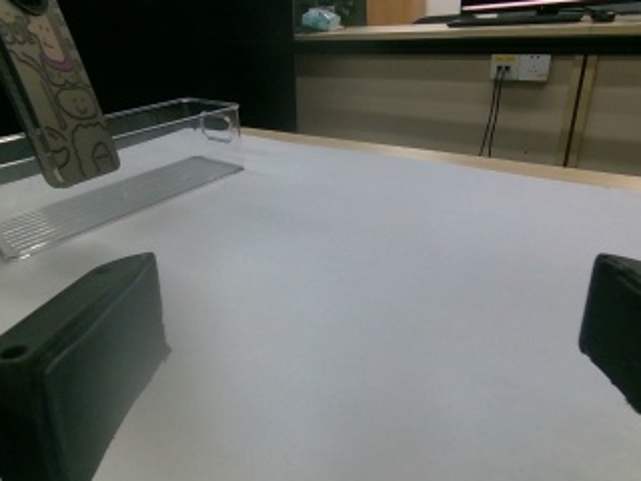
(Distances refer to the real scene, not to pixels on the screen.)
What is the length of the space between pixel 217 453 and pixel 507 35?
1.242 metres

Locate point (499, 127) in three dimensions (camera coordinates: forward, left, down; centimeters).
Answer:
(144.7, -60.4, -38.2)

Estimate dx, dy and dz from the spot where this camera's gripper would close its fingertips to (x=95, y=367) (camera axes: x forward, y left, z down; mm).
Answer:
(-46, 46, 11)

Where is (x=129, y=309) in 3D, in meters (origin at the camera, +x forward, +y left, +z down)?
(0.077, 0.034, 0.012)

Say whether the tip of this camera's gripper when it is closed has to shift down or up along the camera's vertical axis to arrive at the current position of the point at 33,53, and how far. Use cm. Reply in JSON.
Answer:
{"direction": "up", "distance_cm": 11.6}

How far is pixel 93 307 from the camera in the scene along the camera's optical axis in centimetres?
6.9

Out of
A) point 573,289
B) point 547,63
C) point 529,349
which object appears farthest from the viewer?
point 547,63

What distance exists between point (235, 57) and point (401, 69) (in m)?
0.604

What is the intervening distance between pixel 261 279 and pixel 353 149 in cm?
34.8

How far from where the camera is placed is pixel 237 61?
1.298 metres

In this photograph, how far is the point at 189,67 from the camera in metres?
1.171

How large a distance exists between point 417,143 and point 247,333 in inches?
59.01

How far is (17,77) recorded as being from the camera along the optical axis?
0.241 meters

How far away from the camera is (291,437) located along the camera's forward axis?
0.186 metres

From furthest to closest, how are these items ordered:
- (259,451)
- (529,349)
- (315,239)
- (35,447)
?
(315,239)
(529,349)
(259,451)
(35,447)

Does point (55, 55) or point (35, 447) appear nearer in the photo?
point (35, 447)

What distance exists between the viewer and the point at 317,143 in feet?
2.068

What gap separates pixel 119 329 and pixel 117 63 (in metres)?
1.119

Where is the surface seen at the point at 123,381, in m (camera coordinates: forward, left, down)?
(0.075, 0.034, 0.024)

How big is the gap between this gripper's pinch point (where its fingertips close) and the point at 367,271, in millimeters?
186

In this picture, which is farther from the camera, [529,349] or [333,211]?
[333,211]

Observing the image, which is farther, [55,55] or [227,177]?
[227,177]

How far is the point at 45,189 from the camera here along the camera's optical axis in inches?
13.79

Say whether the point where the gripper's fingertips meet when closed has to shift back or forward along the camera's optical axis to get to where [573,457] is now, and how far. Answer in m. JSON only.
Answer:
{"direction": "forward", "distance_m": 0.055}

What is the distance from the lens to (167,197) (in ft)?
1.426

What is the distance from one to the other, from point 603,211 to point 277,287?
27.3 centimetres

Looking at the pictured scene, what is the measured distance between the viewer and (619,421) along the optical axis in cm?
17.8
